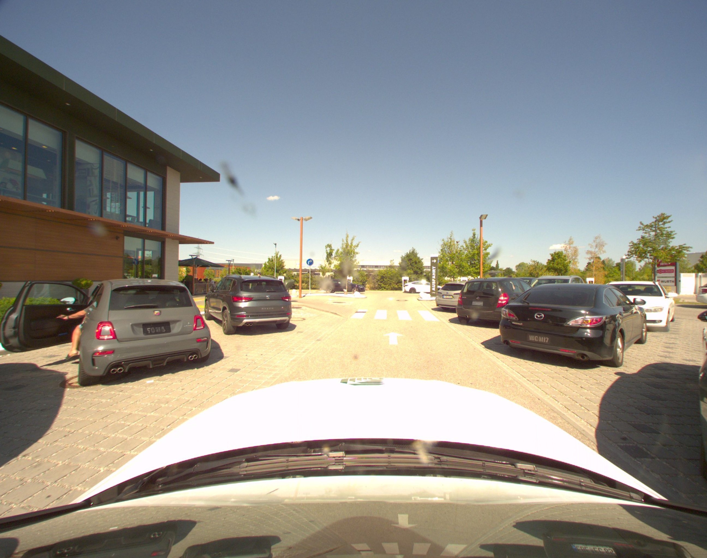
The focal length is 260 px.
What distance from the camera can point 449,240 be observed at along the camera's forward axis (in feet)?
67.7

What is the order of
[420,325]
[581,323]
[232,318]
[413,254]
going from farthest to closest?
[413,254] → [420,325] → [232,318] → [581,323]

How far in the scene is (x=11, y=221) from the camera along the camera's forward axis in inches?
412

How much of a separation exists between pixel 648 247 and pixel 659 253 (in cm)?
70

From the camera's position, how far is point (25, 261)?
35.6 ft

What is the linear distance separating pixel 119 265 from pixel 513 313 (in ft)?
61.6

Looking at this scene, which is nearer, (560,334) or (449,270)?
(560,334)

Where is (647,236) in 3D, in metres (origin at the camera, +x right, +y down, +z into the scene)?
(21.15, -2.94, 19.36)

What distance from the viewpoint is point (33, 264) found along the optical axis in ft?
36.4

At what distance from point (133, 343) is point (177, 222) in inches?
716

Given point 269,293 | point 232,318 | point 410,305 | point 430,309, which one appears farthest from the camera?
point 410,305

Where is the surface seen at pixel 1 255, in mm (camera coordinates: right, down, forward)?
(-13760, -840, 10201)

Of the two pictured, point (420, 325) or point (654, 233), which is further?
point (654, 233)

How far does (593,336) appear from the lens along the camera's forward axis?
4.33 m

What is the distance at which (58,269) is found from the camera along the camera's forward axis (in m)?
11.9

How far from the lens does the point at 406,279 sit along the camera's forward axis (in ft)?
114

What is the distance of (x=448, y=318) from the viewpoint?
33.4ft

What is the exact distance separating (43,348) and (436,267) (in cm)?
1806

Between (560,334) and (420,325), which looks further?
(420,325)

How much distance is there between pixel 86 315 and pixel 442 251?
2011cm

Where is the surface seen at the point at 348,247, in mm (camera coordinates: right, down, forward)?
(-827, -2390, 21651)

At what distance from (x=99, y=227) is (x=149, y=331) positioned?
1424 centimetres

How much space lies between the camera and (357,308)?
46.7 ft
